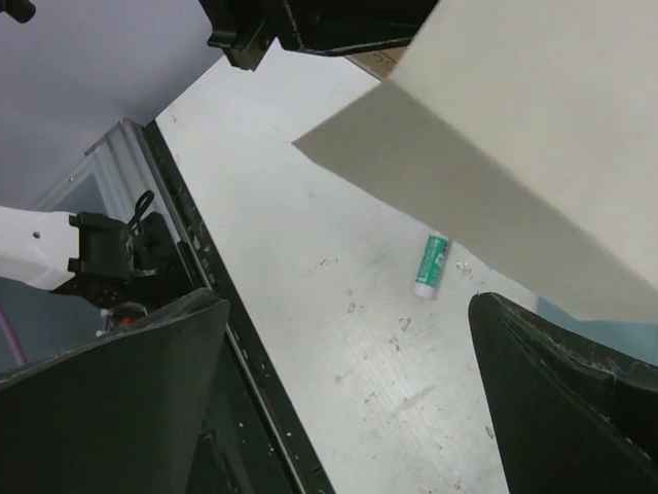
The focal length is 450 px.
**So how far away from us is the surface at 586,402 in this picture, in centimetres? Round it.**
7 cm

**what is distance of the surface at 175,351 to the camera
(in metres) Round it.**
0.11 m

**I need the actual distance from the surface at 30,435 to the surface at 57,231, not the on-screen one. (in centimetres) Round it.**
44 cm

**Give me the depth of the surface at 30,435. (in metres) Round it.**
0.06 m

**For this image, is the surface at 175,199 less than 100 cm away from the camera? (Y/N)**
Y

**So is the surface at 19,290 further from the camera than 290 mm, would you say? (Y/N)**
Y

